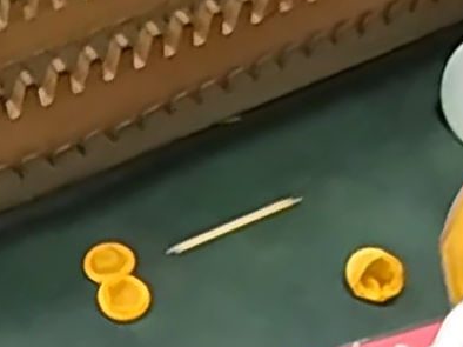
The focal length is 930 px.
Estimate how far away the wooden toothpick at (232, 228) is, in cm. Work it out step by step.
Edge pixels: (166, 254), (301, 196)
Physical size ≈ 6.5 cm
Apparent size = √((301 - 166)² + (254 - 196)²) = 147 px
Distance from the camera = focal length · physical size / apparent size = 930 · 6.5 / 147 = 41.1 cm
